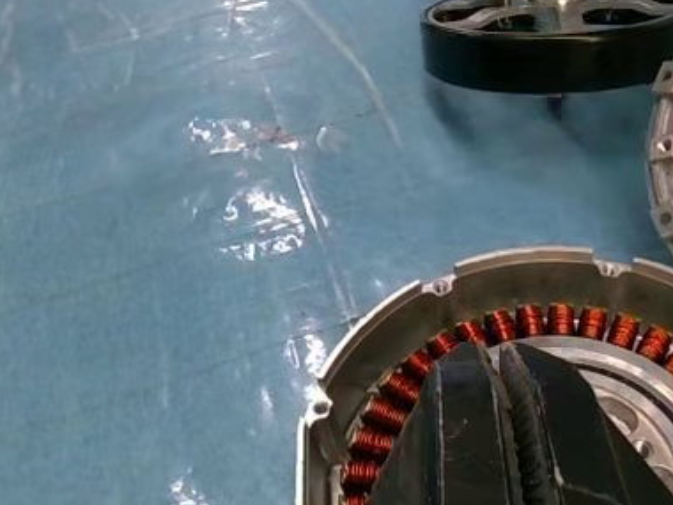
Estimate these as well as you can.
How much distance separates the camera from the spot at 61,247? (in centimetres) Return JSON.
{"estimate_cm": 20.7}
How much distance separates the camera from the spot at 645,408? (in centimetres) Return JSON.
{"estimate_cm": 12.1}
How much distance separates the camera from the spot at 654,337? (in centimetres) Return JSON.
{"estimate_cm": 13.3}
How much distance separates the camera from the spot at 466,194? (in centimetres) Return JSON.
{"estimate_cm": 19.9}
How much distance separates the camera from the spot at 372,158? (in centimetres) Return JSON.
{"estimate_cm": 21.4}
How much distance separates the camera from the spot at 394,277? (in centimetres) Return JSON.
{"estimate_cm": 18.2}
For this image, determine the depth of the spot at 422,420. (in centimetres) Return JSON.
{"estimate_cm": 7.6}
